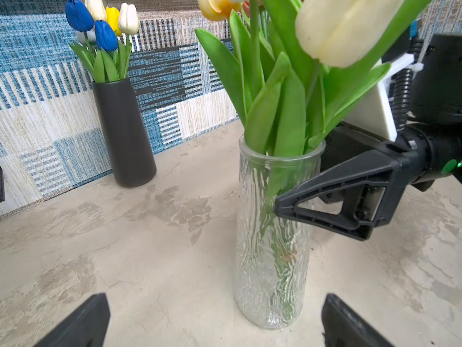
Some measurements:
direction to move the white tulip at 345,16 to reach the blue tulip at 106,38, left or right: left
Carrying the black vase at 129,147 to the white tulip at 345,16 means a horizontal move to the right in the frame.
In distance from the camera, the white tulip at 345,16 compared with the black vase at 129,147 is closer.
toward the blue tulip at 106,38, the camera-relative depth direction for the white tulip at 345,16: farther
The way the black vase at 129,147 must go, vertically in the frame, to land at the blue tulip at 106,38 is up.
